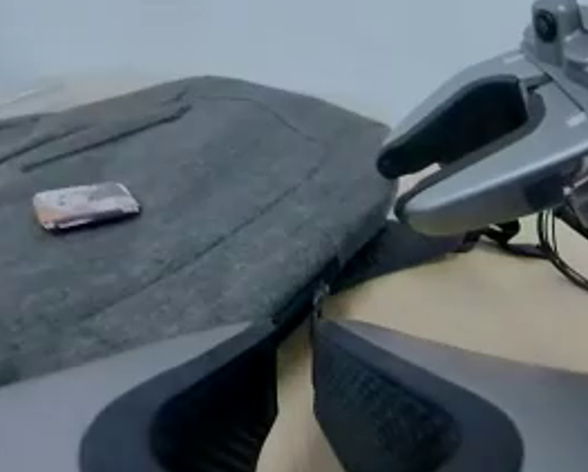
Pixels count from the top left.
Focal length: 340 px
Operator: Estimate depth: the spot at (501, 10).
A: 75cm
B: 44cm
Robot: A
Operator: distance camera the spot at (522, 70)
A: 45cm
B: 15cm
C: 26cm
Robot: B
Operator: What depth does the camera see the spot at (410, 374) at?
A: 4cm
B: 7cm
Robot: B
